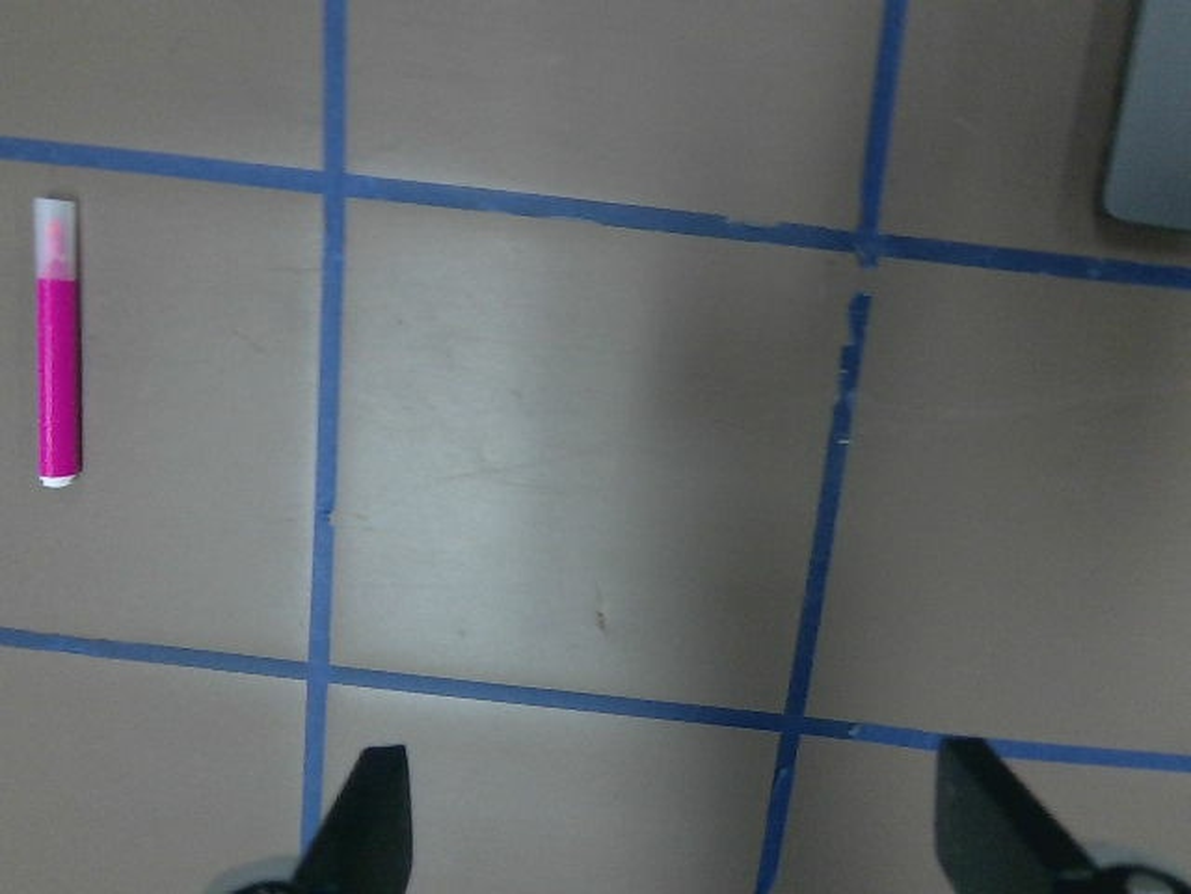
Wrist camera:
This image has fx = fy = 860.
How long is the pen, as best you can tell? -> ~5.0 inches
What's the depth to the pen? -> ~14.9 inches
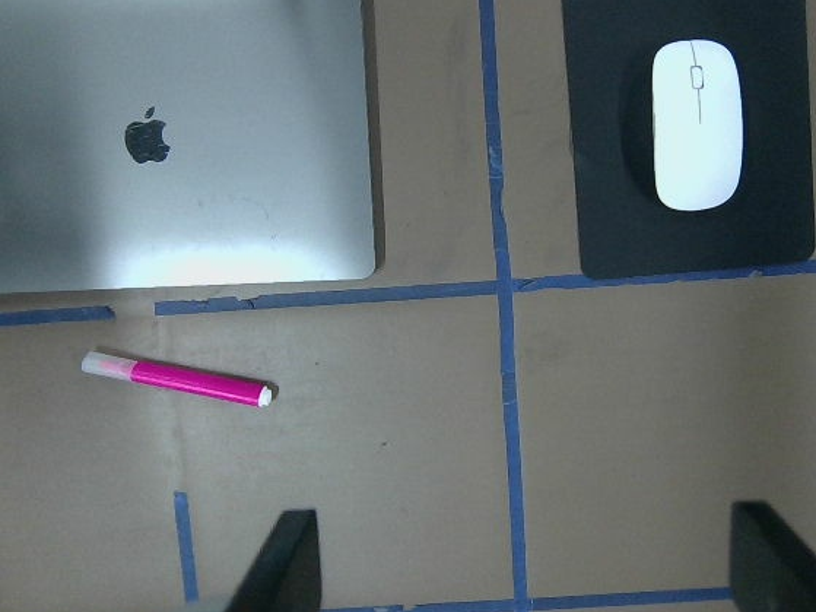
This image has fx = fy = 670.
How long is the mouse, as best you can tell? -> ~4.4 inches
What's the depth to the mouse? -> ~17.6 inches
